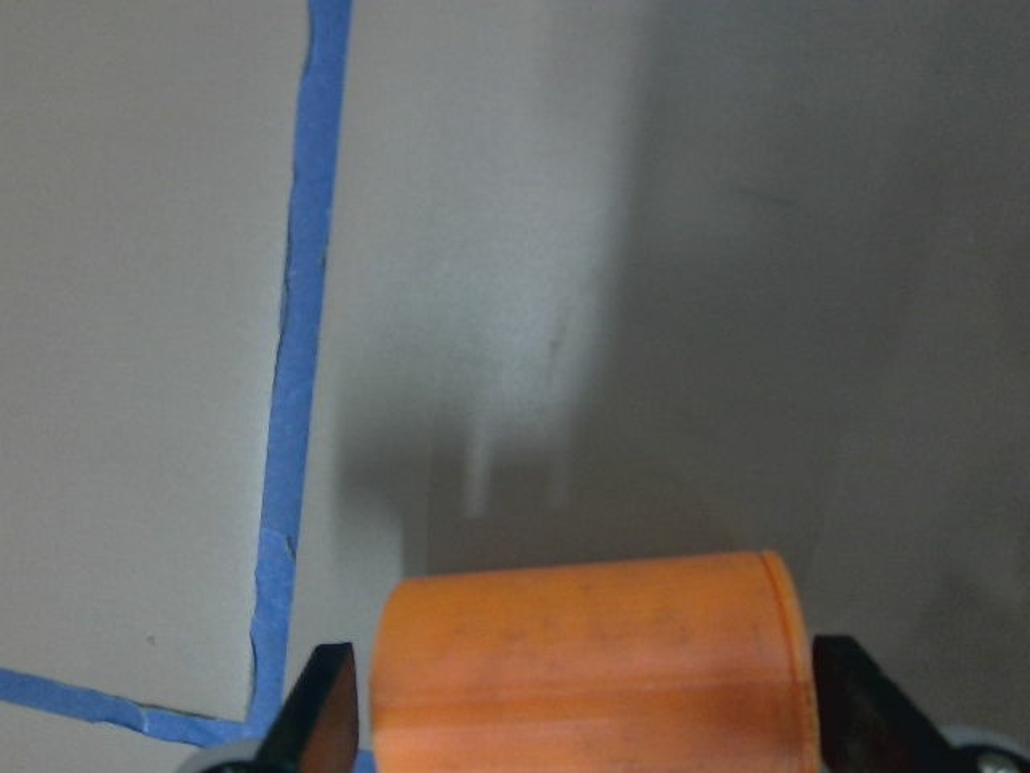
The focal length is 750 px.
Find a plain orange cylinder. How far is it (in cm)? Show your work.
Pixel: (667, 664)
Edges: (374, 662), (808, 662)
Span in pixels = 808 - 374 = 434 px
Real span ~ 8.1 cm
Distance = focal length * real span / span in pixels = 750 * 8.1 / 434 = 14.0 cm
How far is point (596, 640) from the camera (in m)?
0.14
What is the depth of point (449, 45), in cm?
15.9
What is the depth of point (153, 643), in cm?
19.3
